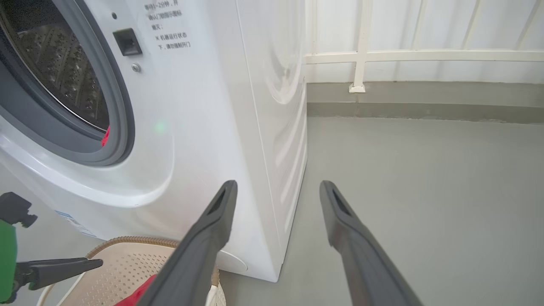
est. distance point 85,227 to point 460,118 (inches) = 55.8
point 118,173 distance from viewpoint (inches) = 13.8
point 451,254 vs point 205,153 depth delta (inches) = 9.2
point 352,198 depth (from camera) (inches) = 24.9
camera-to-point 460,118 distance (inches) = 34.4
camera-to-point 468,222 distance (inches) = 20.7
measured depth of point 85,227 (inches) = 21.6
